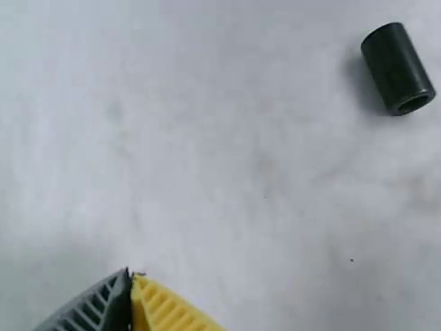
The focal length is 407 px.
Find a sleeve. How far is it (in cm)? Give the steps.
Location: (398, 68)
Endpoints: (375, 29), (415, 110)
Span in pixels = √((415 − 375)² + (110 − 29)²) = 90 px
Physical span ≈ 3.8 cm
Distance from the camera = focal length × physical span ÷ span in pixels = 407 × 3.8 ÷ 90 = 17.2 cm
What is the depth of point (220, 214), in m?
0.173
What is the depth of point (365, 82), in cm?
18.3
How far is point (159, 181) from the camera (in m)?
0.180
